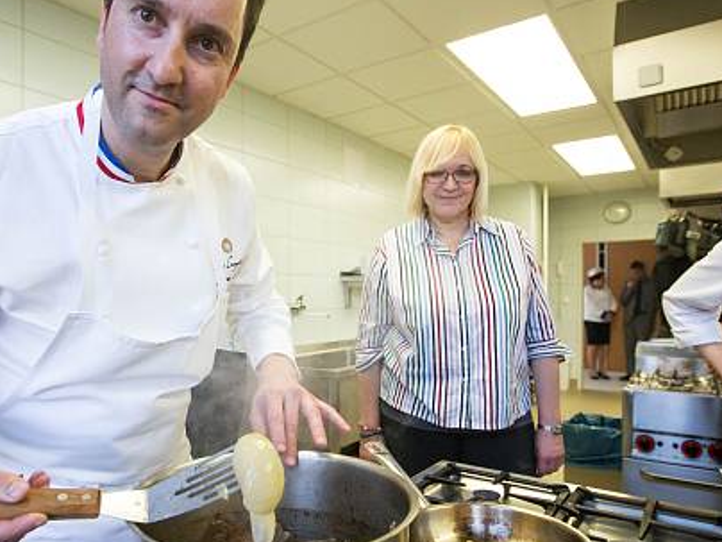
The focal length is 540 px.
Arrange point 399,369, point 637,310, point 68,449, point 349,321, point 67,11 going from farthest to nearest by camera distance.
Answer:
point 637,310 → point 349,321 → point 67,11 → point 399,369 → point 68,449

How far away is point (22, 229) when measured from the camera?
0.74m

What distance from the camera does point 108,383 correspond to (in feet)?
2.56

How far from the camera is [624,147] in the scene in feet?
16.5

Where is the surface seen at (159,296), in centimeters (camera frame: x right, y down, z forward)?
(-32, 4, 84)

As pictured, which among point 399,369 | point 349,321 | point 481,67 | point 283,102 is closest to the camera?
point 399,369

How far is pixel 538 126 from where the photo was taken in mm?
4280

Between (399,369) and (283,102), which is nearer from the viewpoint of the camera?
(399,369)

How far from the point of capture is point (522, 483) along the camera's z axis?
3.82ft

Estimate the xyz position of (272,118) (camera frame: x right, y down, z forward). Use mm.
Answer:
(-605, -1029, 3600)

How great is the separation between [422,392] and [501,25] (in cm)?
194

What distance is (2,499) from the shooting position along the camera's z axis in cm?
50

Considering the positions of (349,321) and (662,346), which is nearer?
(662,346)

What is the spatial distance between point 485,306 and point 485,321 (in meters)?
0.04

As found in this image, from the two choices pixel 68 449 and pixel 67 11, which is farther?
pixel 67 11

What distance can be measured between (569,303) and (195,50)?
7.86 m

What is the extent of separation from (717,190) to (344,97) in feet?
7.70

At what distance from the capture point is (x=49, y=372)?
0.74 metres

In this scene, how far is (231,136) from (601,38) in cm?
210

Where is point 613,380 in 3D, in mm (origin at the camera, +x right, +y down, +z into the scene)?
(3704, 1605, 8128)

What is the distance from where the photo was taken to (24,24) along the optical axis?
7.26 ft

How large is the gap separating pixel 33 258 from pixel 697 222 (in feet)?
12.4

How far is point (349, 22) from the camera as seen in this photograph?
101 inches
